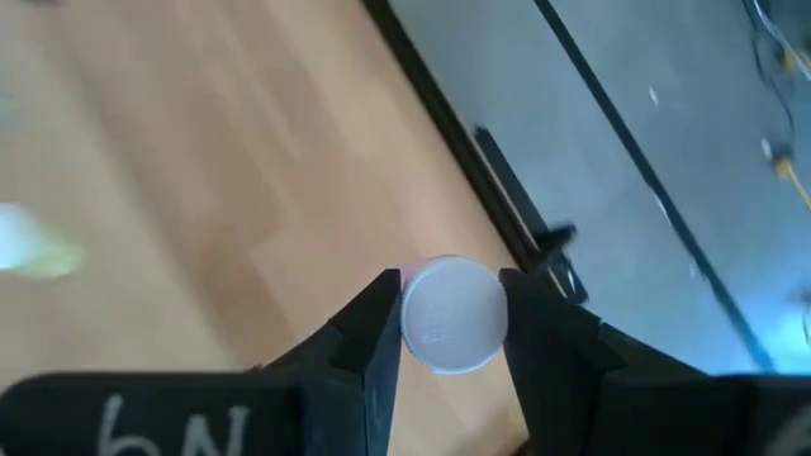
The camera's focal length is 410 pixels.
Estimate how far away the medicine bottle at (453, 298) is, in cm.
9.3
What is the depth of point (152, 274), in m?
0.35
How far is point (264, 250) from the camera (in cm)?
39.0
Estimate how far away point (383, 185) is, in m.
0.44
